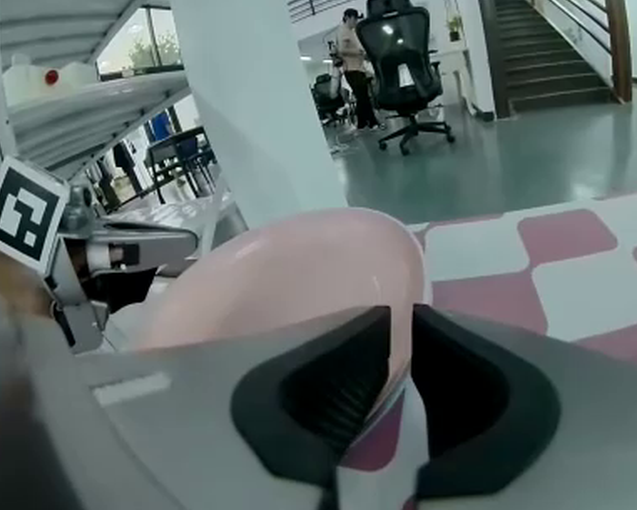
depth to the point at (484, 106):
172 centimeters
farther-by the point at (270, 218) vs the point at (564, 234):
57 centimeters
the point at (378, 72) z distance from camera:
142 centimeters
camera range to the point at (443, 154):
143 centimeters
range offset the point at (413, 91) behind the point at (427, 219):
42 centimeters
